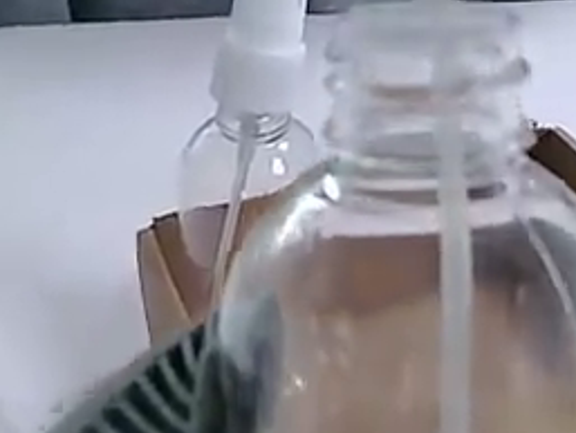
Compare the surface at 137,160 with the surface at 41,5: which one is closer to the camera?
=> The surface at 137,160
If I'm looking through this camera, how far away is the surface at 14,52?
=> 41.6 cm
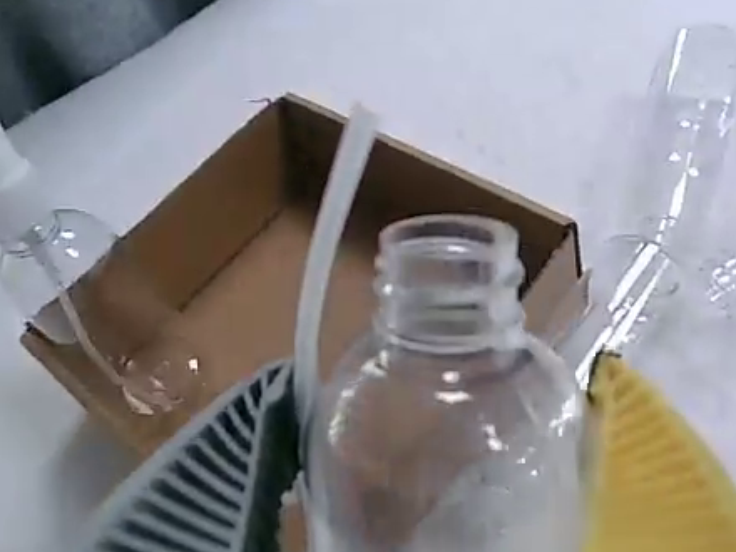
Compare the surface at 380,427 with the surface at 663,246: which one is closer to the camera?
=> The surface at 380,427
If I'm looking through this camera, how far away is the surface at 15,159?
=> 22.0 cm
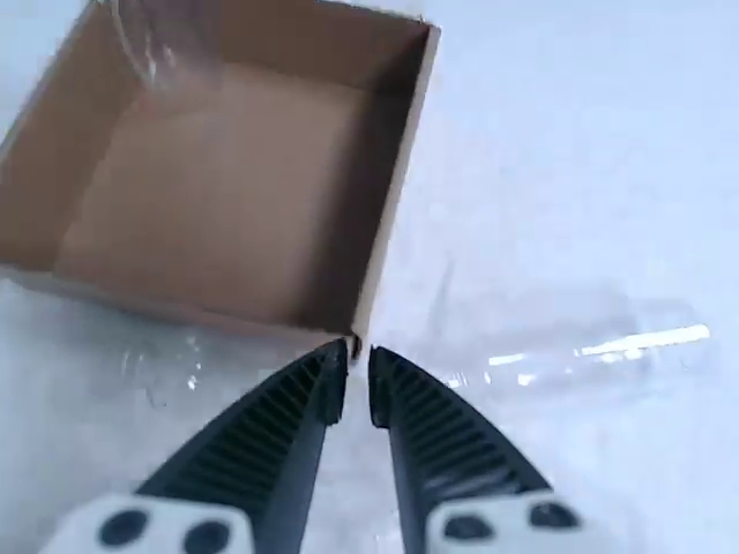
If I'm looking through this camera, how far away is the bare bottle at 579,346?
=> 24.8 cm
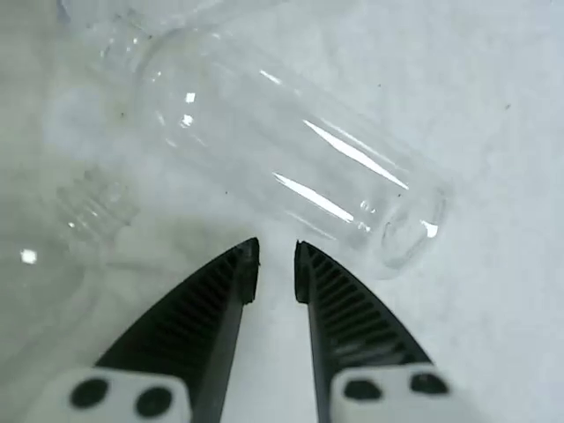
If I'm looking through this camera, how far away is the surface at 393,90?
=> 16.5 cm
